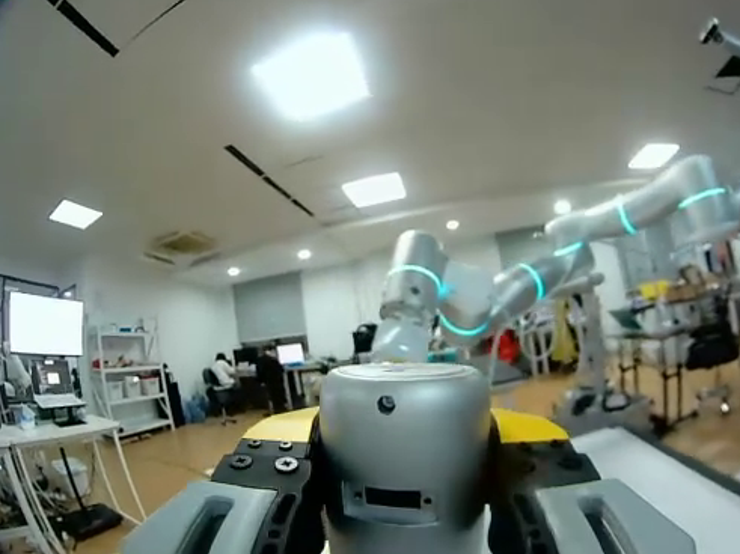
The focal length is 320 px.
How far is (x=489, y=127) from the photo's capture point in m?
2.418

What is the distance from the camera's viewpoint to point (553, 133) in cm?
247.5

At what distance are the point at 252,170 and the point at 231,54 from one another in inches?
50.64

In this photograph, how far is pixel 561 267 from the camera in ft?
2.158

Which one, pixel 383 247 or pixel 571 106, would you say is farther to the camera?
pixel 383 247

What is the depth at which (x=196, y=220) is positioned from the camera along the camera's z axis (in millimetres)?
3311

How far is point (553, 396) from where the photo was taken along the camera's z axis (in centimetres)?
295.4

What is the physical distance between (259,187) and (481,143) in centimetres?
217.9

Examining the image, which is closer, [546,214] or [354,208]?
[354,208]

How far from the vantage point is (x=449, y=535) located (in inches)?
2.84

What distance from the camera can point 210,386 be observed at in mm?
4571

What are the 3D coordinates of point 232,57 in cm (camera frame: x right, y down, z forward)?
(-84.8, -125.4, 141.3)

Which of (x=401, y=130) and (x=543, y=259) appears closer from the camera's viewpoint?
(x=543, y=259)

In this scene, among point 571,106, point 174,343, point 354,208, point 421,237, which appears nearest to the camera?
point 421,237

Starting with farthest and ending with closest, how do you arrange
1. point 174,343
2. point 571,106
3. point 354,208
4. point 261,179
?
point 174,343 → point 354,208 → point 261,179 → point 571,106

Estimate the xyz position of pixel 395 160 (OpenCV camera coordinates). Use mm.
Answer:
(223, -1100, 2866)

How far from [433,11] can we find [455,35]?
24.9 cm

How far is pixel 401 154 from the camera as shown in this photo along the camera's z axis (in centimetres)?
277.5

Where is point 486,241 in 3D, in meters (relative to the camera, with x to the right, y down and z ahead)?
(2.001, -0.618, 5.263)

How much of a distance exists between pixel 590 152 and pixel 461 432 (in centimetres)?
392.7

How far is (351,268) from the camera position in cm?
558.6

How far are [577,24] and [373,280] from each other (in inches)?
187.66

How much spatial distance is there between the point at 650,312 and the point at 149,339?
755.6cm
